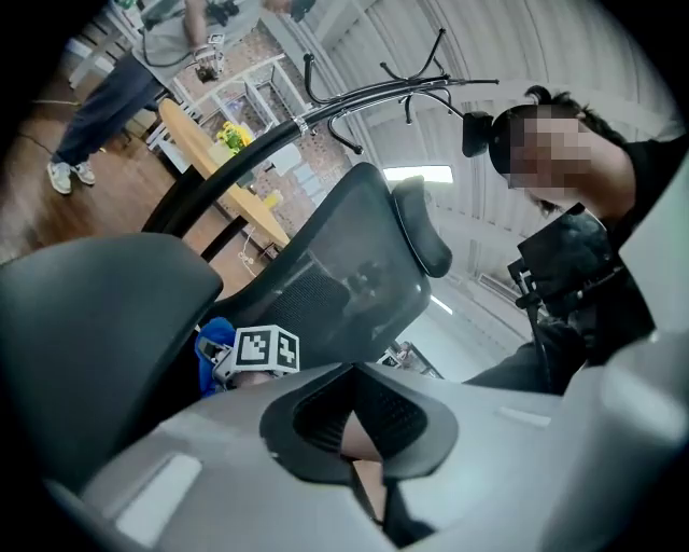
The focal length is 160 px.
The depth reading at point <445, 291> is 3.2 m.
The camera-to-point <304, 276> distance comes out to 0.3 m.
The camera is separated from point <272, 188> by 2.1 m.
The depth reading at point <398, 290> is 0.5 m.
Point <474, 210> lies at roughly 1.8 m from the camera.
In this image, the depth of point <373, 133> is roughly 2.0 m.
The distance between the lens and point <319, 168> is 2.3 m.
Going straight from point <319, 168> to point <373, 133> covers 1.0 m.
